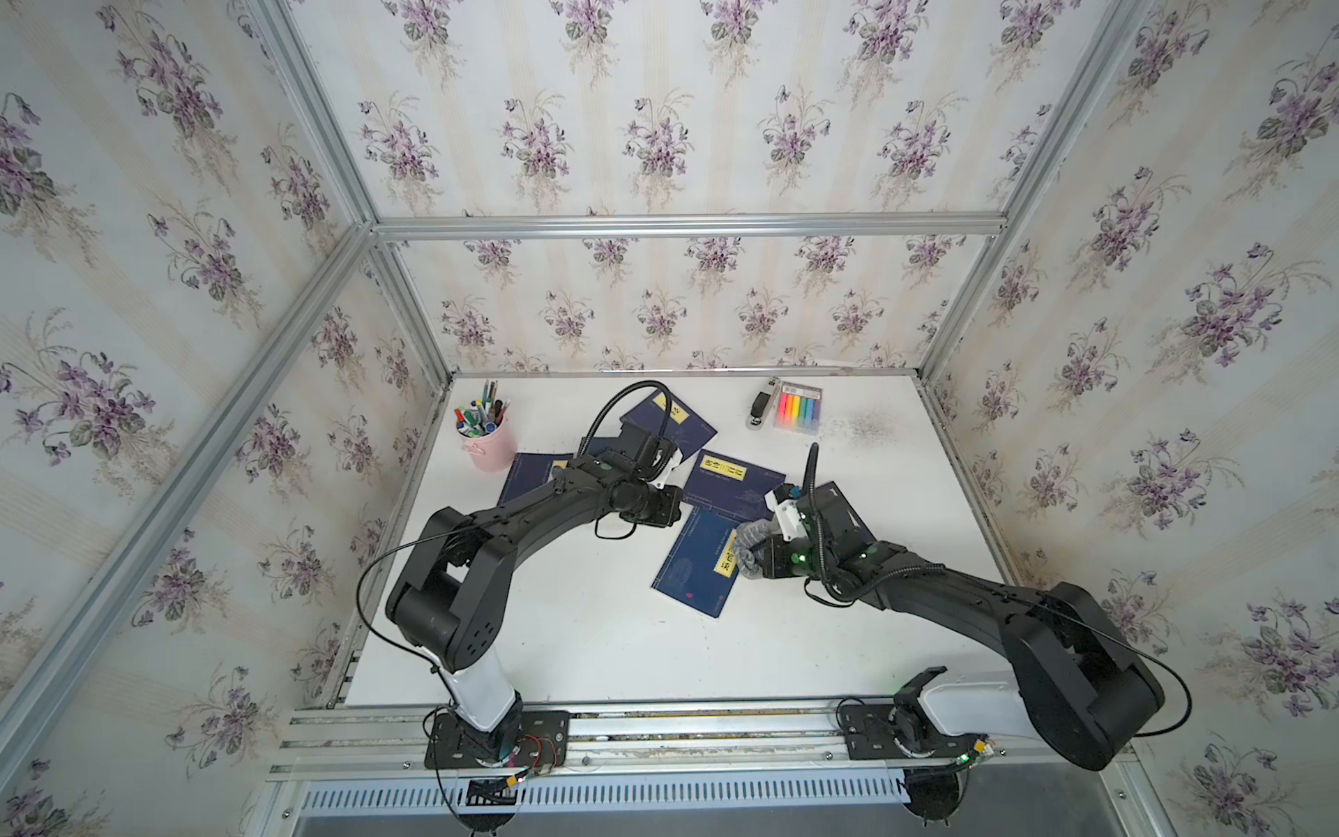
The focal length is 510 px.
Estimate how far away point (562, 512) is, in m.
0.57
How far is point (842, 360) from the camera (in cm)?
128.0
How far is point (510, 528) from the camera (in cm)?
51.6
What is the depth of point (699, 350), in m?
1.24
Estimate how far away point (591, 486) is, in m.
0.63
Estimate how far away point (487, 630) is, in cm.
48.5
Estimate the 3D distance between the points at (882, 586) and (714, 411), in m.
0.60
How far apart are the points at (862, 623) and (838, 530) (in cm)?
26.0
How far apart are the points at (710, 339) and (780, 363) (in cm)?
20.0
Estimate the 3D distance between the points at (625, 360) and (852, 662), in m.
0.80
